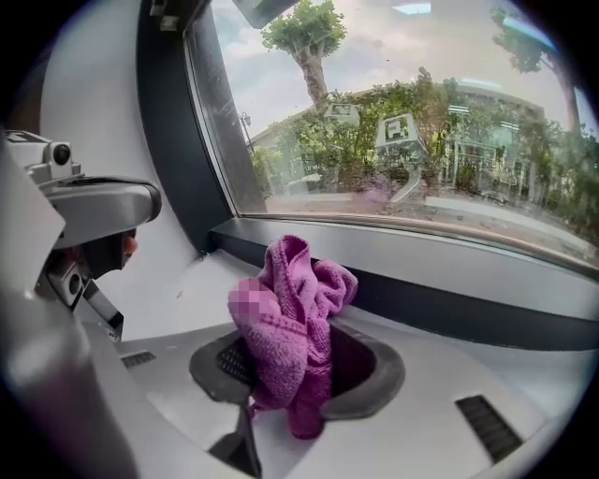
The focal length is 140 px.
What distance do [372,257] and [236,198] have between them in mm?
332

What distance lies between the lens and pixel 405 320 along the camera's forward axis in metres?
0.09

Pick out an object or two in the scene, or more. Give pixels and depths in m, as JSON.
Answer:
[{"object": "cloth", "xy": [293, 313], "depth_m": 0.071}]

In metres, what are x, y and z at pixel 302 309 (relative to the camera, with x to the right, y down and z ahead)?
(0.002, 0.036, 0.072)

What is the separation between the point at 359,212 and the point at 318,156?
0.09 metres

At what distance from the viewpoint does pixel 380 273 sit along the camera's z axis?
8.3 cm

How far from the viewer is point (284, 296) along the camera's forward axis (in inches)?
2.94

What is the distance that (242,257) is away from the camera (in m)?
0.22

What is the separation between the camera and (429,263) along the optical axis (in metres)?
0.07

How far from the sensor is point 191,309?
0.519ft

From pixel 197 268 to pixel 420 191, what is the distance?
37.3cm

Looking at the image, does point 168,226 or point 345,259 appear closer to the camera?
point 345,259

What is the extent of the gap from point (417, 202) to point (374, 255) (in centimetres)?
8.6

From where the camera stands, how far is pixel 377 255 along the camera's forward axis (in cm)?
9.6

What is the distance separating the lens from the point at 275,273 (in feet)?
0.28

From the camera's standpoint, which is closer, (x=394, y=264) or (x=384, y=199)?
(x=394, y=264)

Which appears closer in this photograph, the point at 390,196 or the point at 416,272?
the point at 416,272

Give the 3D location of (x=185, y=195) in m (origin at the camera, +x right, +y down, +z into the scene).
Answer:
(-0.237, -0.100, 0.241)
